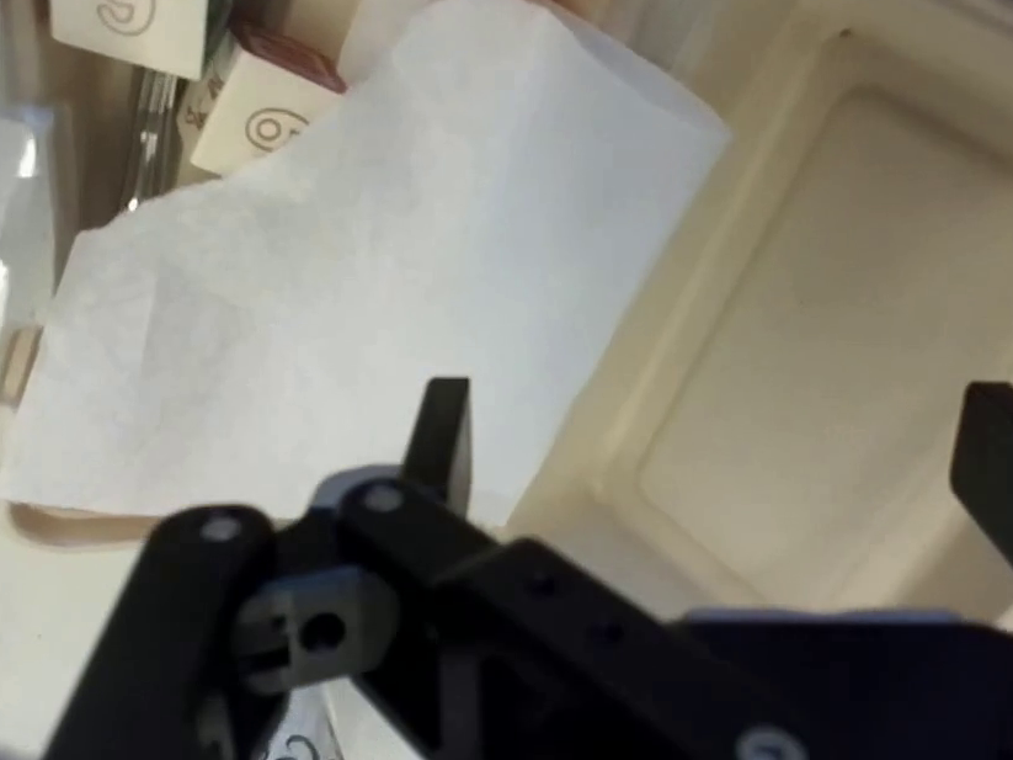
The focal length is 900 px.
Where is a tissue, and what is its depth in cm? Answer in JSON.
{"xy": [362, 243], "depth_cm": 24.8}
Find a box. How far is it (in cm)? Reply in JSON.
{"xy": [891, 330], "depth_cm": 26.2}
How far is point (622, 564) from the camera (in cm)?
32.9
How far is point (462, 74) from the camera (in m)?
0.229
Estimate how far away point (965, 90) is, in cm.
23.1
